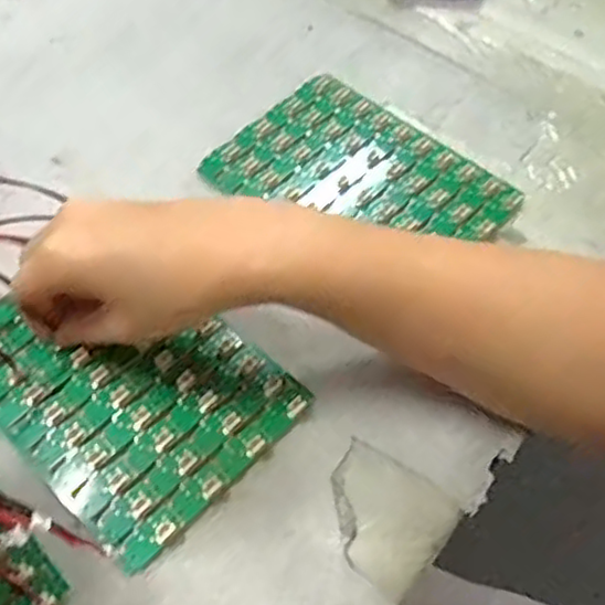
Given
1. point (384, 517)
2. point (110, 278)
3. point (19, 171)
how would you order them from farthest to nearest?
point (19, 171) → point (384, 517) → point (110, 278)

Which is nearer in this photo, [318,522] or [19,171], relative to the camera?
[318,522]

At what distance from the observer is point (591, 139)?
507 millimetres

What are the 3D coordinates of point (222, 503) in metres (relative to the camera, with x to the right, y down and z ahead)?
(-0.039, 0.098, 0.353)

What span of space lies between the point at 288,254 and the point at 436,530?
153 millimetres

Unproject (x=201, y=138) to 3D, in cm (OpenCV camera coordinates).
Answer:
(-6.8, -11.0, 49.4)

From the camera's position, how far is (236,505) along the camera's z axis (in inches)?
13.92

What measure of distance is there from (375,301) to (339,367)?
71mm

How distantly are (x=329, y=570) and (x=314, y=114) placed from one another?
29.2 cm

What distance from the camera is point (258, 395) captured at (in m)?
0.380

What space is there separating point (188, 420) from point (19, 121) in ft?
0.829

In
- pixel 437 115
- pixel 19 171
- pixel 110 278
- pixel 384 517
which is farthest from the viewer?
pixel 437 115

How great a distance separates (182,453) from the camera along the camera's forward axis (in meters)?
0.362

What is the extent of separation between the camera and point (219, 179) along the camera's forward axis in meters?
0.463

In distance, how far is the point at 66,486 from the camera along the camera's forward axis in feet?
1.145

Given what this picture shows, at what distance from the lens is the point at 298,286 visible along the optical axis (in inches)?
12.91

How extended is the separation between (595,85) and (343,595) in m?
0.392

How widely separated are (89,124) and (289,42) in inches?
6.37

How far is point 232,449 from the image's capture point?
36.5 cm

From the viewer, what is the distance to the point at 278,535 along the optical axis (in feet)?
1.140

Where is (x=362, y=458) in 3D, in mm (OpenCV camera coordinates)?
(30, 78, 371)

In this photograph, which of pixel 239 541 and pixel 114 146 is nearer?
pixel 239 541

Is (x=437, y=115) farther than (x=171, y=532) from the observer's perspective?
Yes
